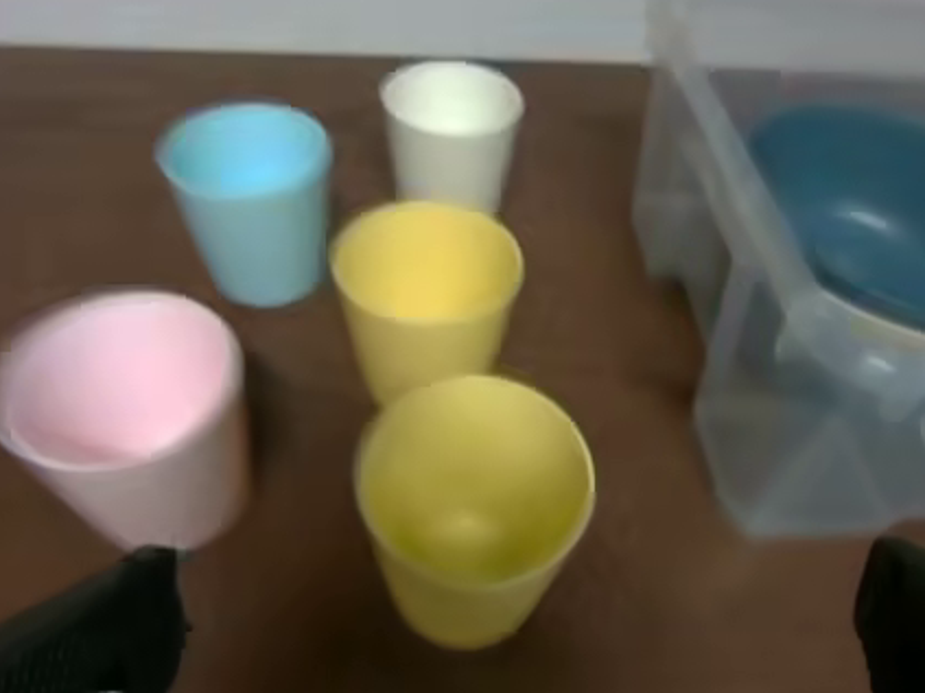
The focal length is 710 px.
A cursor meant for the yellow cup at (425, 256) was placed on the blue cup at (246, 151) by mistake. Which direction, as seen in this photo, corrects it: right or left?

right

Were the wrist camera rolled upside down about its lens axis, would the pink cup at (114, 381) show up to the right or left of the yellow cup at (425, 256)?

right

